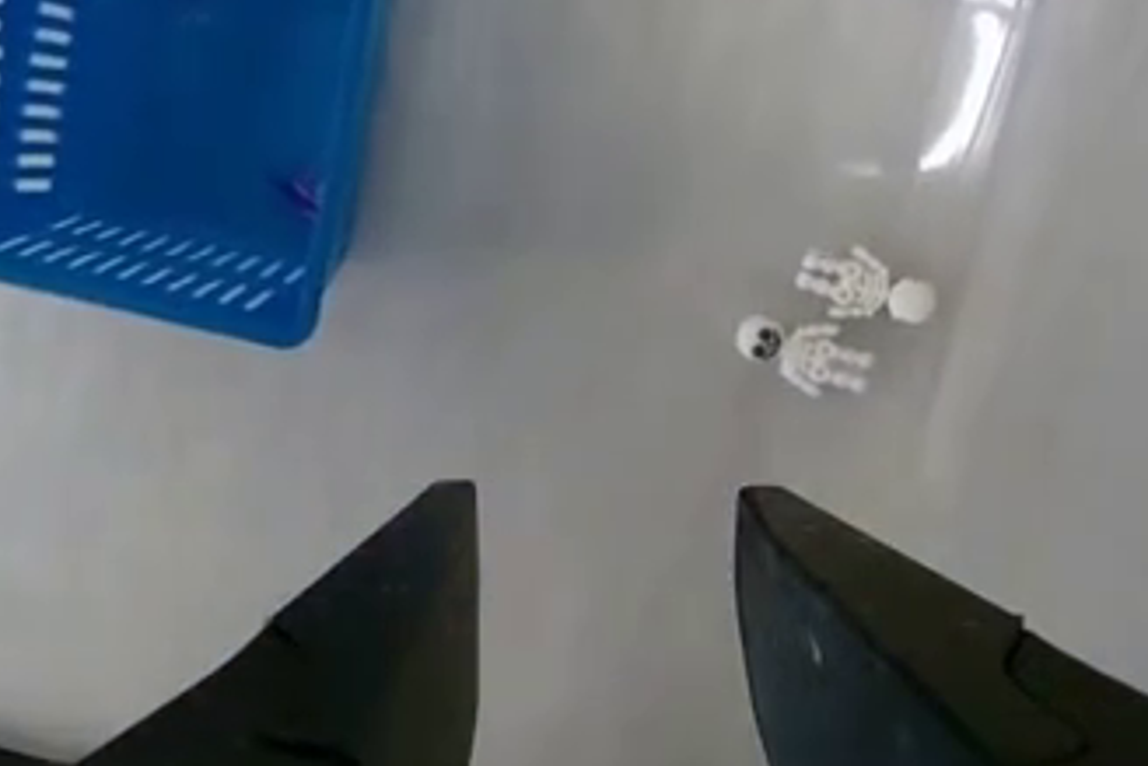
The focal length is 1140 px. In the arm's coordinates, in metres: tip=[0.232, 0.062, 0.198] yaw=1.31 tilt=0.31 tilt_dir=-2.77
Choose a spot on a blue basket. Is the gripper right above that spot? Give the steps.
Blue basket: pixel (166, 29)
Where the gripper would land: (690, 334)
Gap right in the image ≈ -0.147 m
Gap up in the image ≈ 0.086 m
Image right, in the arm's axes = (cos(yaw), sin(yaw)) = (cos(1.31), sin(1.31)) = (0.258, 0.966)
Image up, in the arm's axes = (-sin(yaw), cos(yaw)) = (-0.966, 0.258)
Move = gap right × image right + gap up × image up = -0.147 × (0.258, 0.966) + 0.086 × (-0.966, 0.258) = (-0.121, -0.120) m
Target = tip + move = (0.232, 0.062) + (-0.121, -0.120) = (0.111, -0.058) m
Length of the move = √((-0.121)² + (-0.120)²) = 0.170 m
Lined up (within 0.02 m)? 0.170 ≥ 0.02, so no
